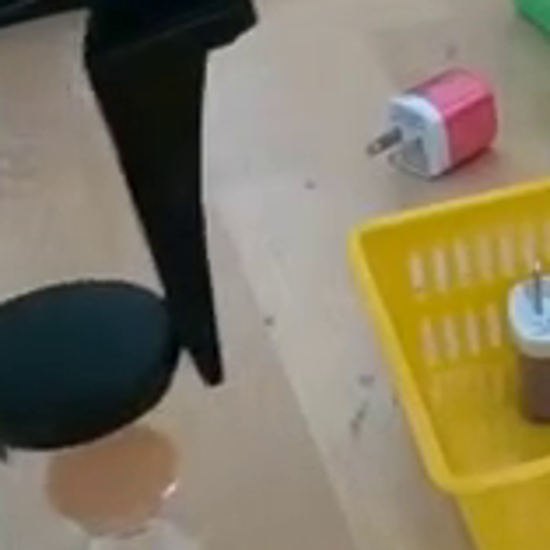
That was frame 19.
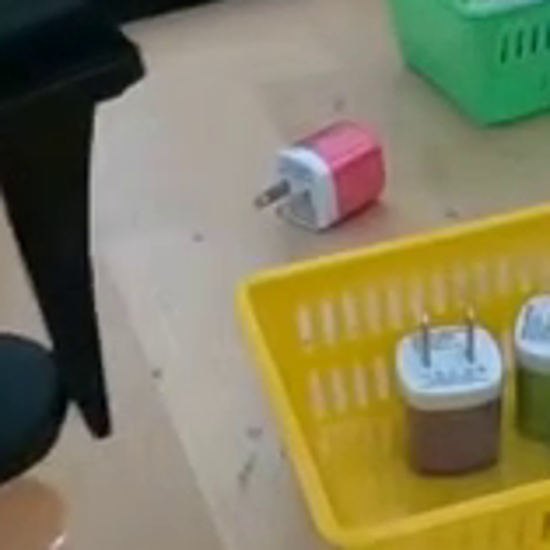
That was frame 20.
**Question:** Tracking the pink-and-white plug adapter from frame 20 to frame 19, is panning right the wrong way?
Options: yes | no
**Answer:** no

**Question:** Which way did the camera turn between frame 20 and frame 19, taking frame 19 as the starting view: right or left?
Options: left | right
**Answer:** right

